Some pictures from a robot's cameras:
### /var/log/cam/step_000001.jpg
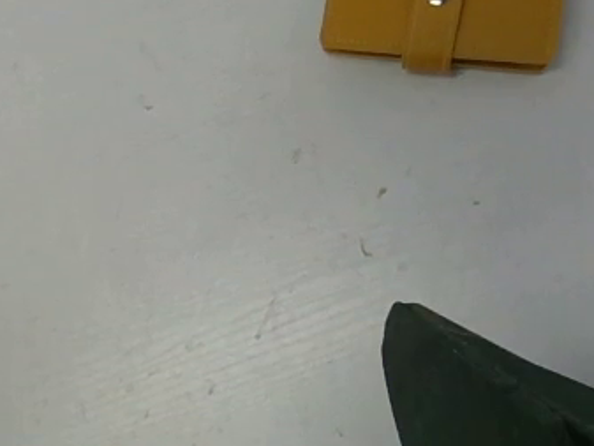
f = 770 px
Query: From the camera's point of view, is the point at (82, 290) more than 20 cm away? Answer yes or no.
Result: Yes.
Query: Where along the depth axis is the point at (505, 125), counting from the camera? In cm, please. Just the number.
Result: 37.2
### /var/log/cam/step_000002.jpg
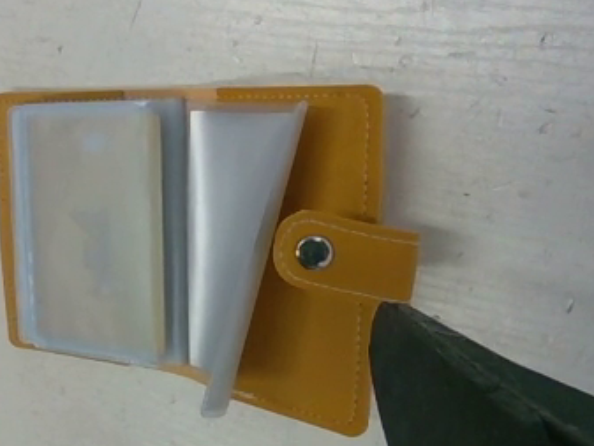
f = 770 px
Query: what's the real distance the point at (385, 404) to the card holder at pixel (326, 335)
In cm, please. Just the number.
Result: 10.2
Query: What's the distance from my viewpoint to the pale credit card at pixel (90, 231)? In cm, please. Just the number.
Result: 27.1
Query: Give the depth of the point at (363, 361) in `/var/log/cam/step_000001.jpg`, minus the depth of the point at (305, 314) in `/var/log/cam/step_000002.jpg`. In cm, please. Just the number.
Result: 12.3
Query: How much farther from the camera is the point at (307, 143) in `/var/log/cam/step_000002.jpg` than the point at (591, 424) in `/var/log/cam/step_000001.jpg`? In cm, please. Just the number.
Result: 14.6
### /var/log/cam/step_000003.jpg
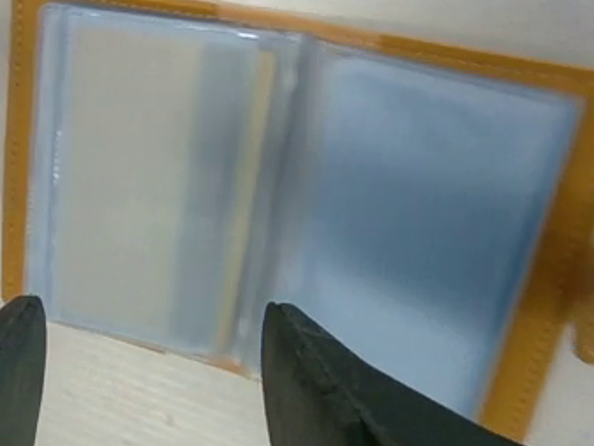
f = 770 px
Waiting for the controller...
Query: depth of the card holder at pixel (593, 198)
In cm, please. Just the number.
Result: 19.8
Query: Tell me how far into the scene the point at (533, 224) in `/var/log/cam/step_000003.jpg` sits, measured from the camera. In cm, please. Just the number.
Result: 19.6
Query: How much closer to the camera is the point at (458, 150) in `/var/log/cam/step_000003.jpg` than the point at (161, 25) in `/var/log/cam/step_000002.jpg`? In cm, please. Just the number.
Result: 7.1
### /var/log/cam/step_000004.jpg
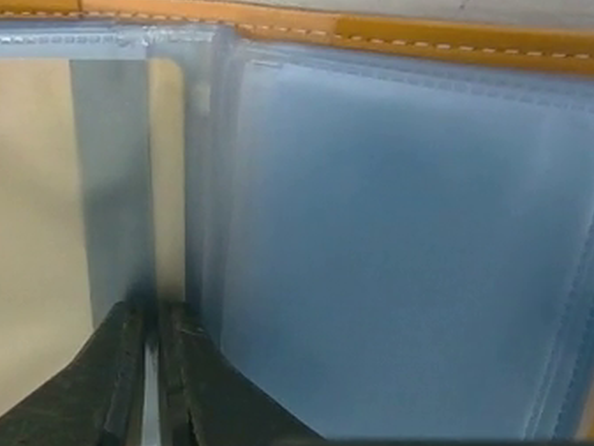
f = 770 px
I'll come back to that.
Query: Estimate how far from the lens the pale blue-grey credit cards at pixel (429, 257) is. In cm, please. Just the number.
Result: 12.7
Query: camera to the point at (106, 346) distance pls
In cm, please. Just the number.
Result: 11.1
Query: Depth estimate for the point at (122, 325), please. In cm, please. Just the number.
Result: 12.3
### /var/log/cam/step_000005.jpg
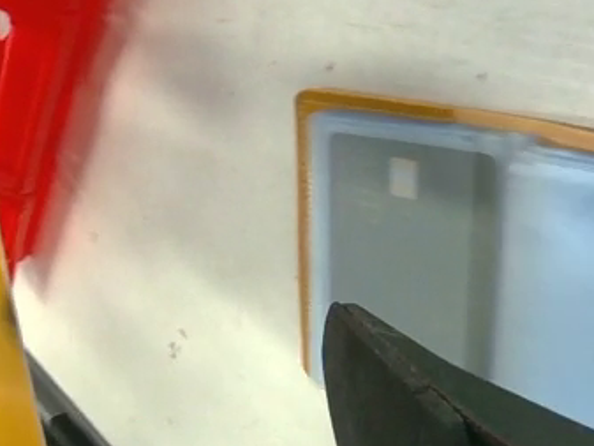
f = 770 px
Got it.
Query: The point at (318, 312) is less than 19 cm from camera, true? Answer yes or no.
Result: No.
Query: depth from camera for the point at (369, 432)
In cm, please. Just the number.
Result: 12.0
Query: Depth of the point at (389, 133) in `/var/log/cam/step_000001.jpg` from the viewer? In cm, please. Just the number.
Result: 38.2
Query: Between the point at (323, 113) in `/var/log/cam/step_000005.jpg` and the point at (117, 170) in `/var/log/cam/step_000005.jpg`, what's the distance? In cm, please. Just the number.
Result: 16.3
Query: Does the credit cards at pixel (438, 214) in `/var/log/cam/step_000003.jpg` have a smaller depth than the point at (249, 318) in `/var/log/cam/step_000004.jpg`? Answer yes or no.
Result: No.
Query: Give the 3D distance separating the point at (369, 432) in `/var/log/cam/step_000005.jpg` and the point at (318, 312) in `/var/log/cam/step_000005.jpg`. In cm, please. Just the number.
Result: 13.7
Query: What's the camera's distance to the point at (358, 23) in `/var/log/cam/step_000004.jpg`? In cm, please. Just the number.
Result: 12.0
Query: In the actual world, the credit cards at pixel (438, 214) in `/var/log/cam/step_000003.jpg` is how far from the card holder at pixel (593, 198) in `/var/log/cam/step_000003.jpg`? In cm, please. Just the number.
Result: 3.6
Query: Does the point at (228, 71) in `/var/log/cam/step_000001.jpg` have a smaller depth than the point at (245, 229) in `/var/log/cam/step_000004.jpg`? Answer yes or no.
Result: No.
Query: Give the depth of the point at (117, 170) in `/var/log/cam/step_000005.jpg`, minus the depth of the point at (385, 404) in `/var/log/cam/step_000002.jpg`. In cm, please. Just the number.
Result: 22.5
